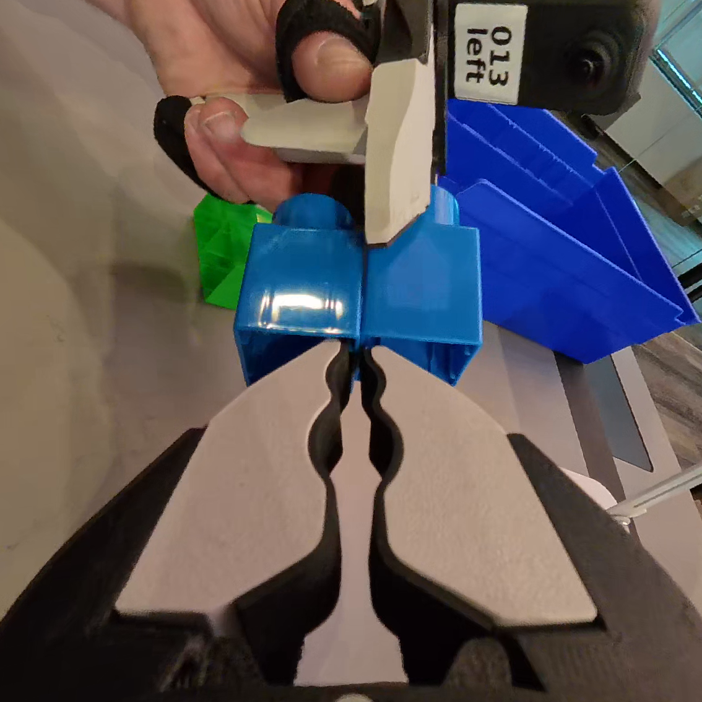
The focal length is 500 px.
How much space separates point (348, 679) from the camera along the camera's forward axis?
0.199 metres

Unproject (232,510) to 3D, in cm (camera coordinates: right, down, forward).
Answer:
(-1.9, 2.5, 7.8)

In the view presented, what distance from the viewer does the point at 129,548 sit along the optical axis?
7.1 centimetres

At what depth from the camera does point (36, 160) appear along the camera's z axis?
9.65 inches

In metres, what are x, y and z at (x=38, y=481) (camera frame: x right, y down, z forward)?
(-0.110, 0.047, 0.174)

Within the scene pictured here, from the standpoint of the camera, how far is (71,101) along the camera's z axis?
0.916ft

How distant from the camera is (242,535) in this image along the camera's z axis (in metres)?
0.073

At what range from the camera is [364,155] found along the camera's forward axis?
146 mm

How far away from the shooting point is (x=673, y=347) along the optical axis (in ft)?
11.108

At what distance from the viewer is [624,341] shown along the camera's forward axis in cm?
45.6

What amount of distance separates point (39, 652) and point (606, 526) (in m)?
0.079

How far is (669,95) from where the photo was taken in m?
5.030

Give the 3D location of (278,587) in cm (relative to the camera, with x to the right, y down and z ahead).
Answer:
(-1.0, 3.2, 6.6)
